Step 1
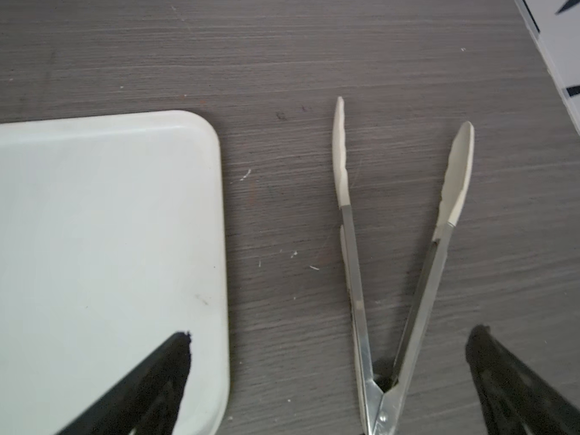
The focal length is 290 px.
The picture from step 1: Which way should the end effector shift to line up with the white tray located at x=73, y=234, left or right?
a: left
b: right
a: left

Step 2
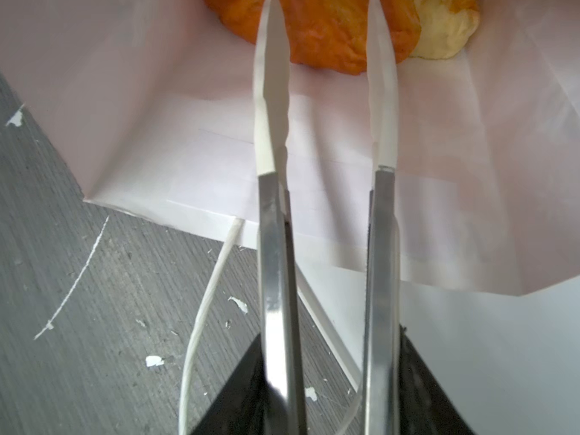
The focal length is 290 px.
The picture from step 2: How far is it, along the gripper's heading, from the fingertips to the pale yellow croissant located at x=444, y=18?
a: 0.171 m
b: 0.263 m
a: 0.171 m

